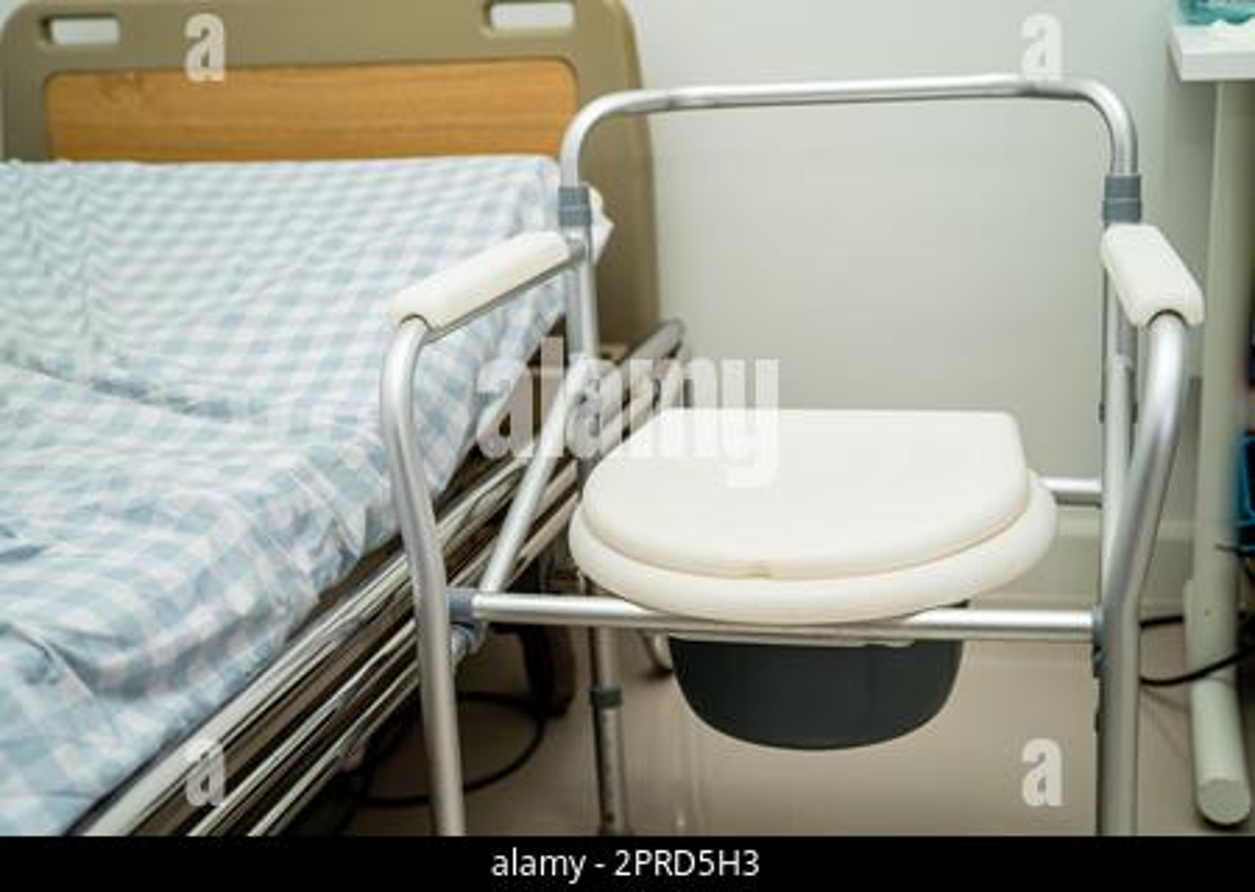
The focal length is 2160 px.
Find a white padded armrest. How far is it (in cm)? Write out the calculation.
Location: (481, 280)
Opposite edges: (394, 319), (564, 241)
Size in the image = sqrt((564 - 394)^2 + (319 - 241)^2) = 187 px
Physical size: about 14.5 cm
Distance from the camera = focal length * physical size / size in the image = 2160 * 14.5 / 187 = 167.5 cm
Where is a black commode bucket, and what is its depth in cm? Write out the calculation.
Location: (815, 689)
Opposite edges: (681, 689), (949, 689)
Size in the image = 949 - 681 = 268 px
Physical size: about 21.2 cm
Distance from the camera = focal length * physical size / size in the image = 2160 * 21.2 / 268 = 170.9 cm
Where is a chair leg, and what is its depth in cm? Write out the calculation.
Location: (1119, 726)
Opposite edges: (1116, 834), (1119, 620)
Size in the image = sqrt((1119 - 1116)^2 + (834 - 620)^2) = 214 px
Physical size: about 15.5 cm
Distance from the camera = focal length * physical size / size in the image = 2160 * 15.5 / 214 = 156.4 cm
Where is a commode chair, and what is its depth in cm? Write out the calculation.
Location: (807, 500)
Opposite edges: (405, 539), (1175, 450)
Size in the image = sqrt((1175 - 405)^2 + (539 - 450)^2) = 775 px
Physical size: about 59.0 cm
Distance from the camera = focal length * physical size / size in the image = 2160 * 59.0 / 775 = 164.4 cm
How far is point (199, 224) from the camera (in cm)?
223.6
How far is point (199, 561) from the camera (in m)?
1.584
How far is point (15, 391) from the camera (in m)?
1.947
